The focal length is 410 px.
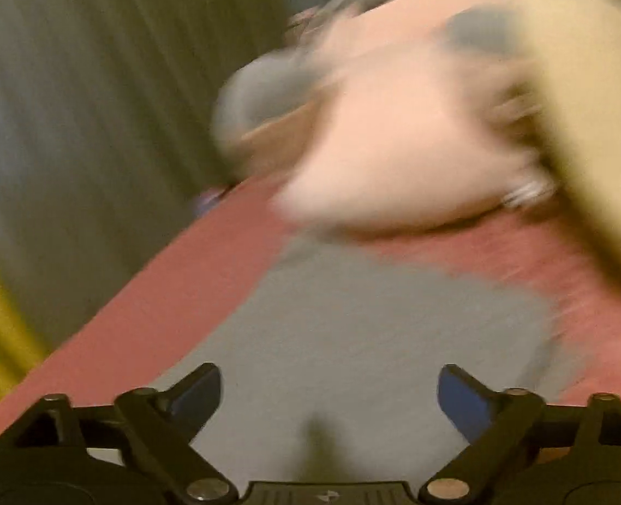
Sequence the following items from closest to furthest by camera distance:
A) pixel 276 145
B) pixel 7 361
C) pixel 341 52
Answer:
pixel 276 145 → pixel 341 52 → pixel 7 361

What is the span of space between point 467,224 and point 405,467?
0.215 metres

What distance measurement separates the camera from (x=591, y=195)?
16.9 centimetres

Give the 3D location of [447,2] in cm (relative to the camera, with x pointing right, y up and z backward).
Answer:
(15.0, 28.5, -37.3)

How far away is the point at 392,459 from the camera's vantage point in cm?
18.1

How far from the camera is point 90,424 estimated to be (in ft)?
0.252

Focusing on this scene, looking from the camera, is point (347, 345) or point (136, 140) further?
point (136, 140)

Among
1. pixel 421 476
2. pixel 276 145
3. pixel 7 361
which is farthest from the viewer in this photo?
pixel 7 361

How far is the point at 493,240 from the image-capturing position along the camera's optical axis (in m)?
0.291

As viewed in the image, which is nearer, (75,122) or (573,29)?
(573,29)

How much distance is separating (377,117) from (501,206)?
13.3cm

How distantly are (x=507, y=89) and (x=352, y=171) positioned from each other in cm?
13.5

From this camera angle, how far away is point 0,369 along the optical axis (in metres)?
0.915

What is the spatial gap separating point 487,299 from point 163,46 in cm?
132.0

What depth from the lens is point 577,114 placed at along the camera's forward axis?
6.75 inches

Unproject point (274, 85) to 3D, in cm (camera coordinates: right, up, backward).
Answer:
(-3.0, 13.5, -30.7)

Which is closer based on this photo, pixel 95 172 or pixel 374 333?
pixel 374 333

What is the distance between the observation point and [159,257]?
57.3cm

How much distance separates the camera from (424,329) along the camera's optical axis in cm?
23.2

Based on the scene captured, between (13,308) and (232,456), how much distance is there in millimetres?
1123

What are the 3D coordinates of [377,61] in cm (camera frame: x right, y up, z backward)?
(5.9, 17.5, -33.5)

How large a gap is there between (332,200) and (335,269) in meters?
0.060

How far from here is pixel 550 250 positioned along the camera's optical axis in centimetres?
25.2
